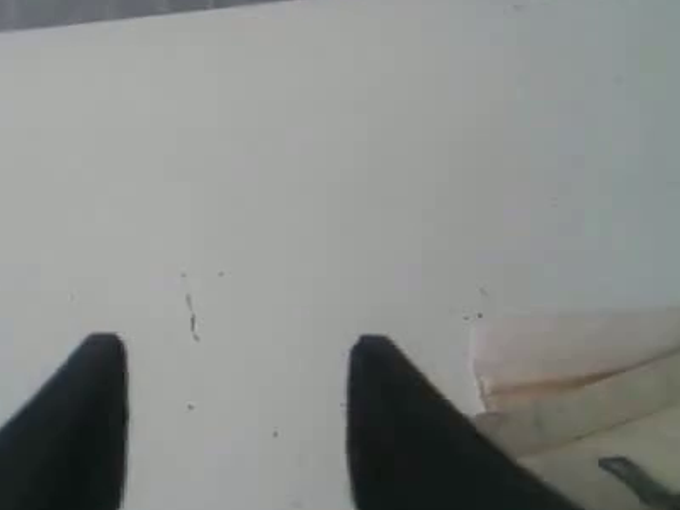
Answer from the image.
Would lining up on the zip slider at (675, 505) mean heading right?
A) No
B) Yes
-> B
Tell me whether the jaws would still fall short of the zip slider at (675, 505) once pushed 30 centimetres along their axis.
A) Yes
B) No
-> B
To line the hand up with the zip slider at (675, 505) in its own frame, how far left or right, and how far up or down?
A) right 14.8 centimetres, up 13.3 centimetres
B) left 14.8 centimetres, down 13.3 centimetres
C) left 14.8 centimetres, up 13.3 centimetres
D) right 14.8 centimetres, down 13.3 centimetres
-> D
